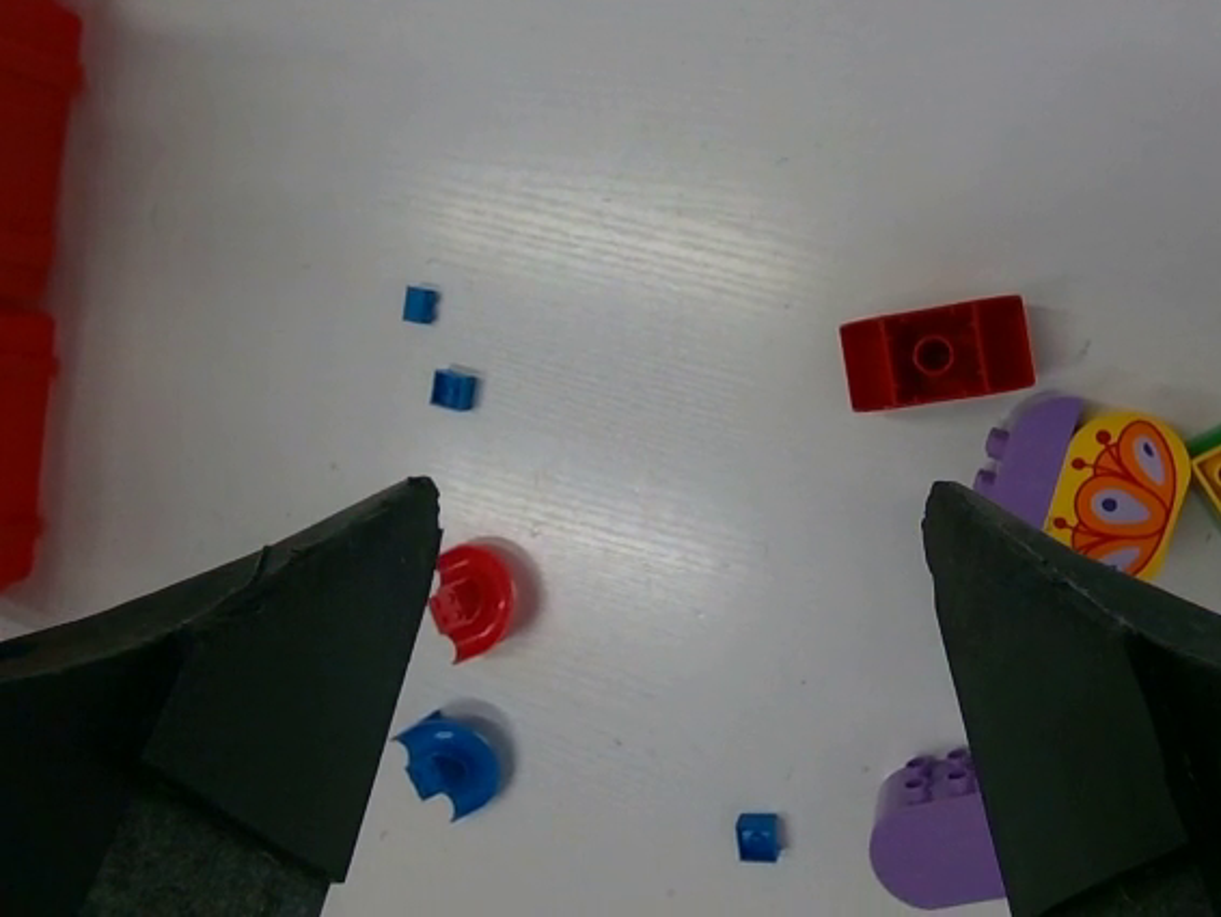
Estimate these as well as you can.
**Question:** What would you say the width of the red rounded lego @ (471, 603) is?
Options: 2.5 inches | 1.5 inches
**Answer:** 1.5 inches

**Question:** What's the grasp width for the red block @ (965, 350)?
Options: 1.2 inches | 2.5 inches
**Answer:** 1.2 inches

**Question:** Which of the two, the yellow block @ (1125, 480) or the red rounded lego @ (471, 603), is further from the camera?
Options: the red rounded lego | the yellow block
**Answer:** the red rounded lego

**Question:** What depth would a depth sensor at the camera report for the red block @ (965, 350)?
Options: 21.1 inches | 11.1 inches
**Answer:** 11.1 inches

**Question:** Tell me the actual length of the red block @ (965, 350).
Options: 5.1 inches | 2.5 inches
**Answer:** 2.5 inches

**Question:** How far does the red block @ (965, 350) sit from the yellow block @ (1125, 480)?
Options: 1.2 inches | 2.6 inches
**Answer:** 2.6 inches

